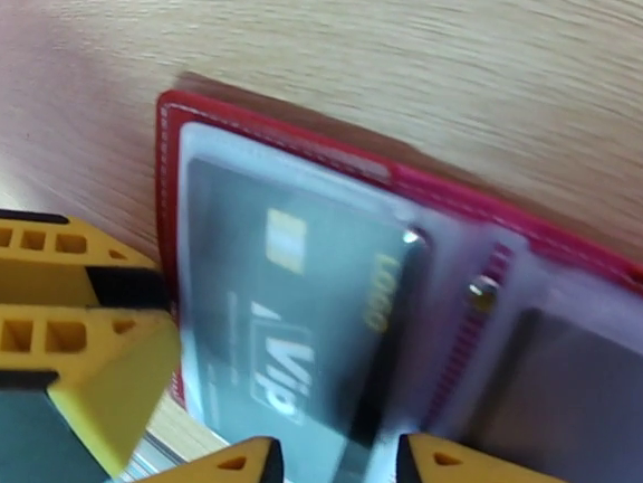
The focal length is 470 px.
Q1. My fingers vs the dark credit card at 304,282: how far apart, left to right?
A1. left by 0.8 cm

Q2. My fingers vs the wallet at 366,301: how far apart, left to right?
A2. right by 0.4 cm

Q3. What advance is still needed to bring the fingertips level with the wallet?
A3. 1.4 cm

Q4. How far forward along the tool axis does the dark credit card at 304,282 sit relative to the gripper's fingertips?
A4. 2.0 cm

